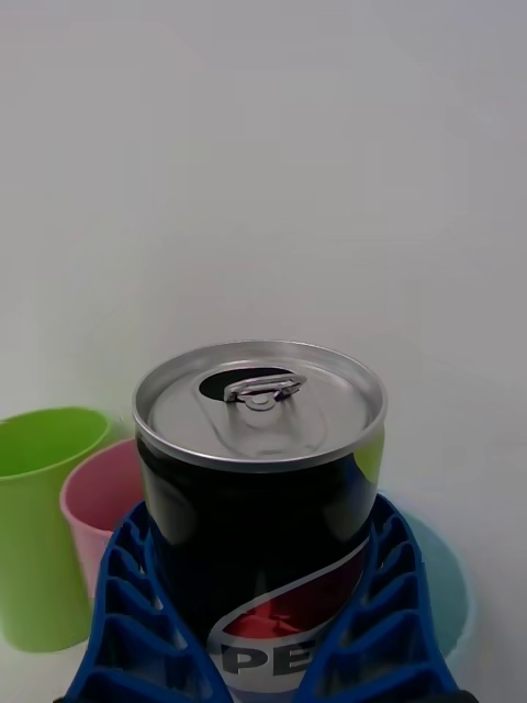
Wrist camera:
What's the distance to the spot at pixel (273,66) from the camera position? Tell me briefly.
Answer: The spot at pixel (273,66) sits 13.0 in from the camera.
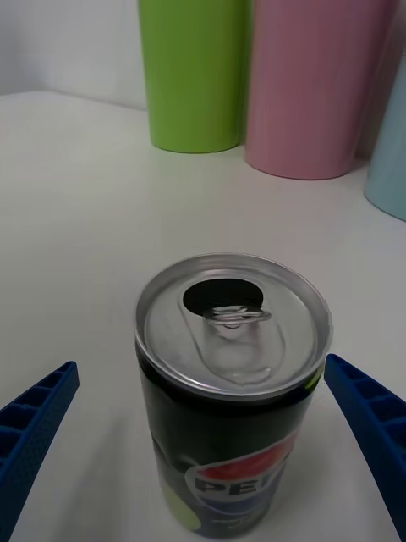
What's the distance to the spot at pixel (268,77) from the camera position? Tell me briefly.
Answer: The spot at pixel (268,77) sits 14.9 in from the camera.
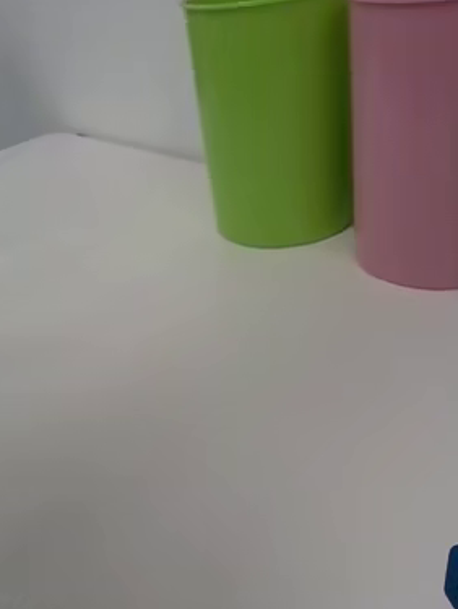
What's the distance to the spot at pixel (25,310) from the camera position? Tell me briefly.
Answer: The spot at pixel (25,310) sits 23.9 in from the camera.
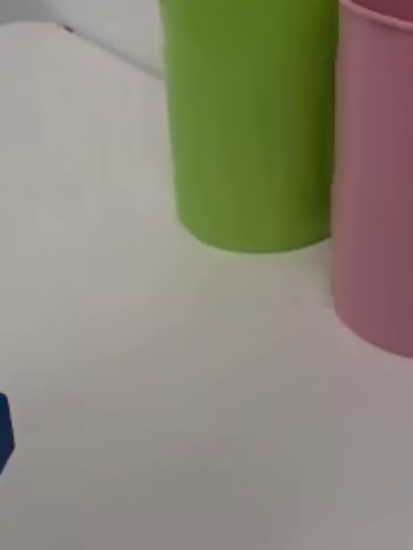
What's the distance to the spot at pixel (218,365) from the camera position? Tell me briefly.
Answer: The spot at pixel (218,365) sits 19.8 in from the camera.
